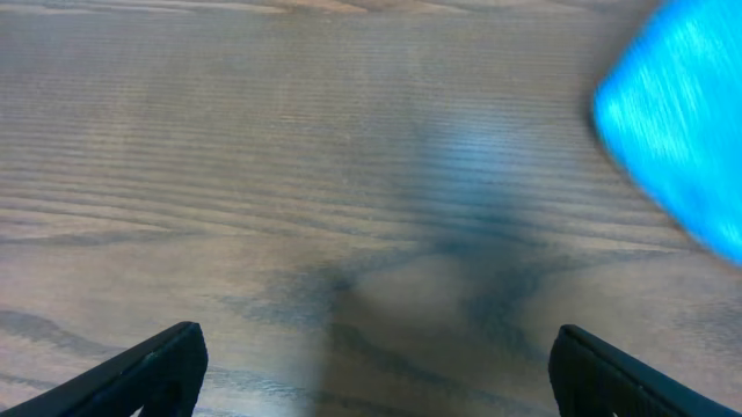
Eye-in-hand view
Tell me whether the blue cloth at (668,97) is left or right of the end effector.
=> right
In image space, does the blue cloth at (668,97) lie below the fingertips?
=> No.
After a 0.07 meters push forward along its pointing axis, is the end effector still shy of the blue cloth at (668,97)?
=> Yes.
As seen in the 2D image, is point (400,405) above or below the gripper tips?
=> Below.
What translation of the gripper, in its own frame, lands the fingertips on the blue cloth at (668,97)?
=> Right by 0.148 meters, up by 0.040 meters and forward by 0.121 meters.
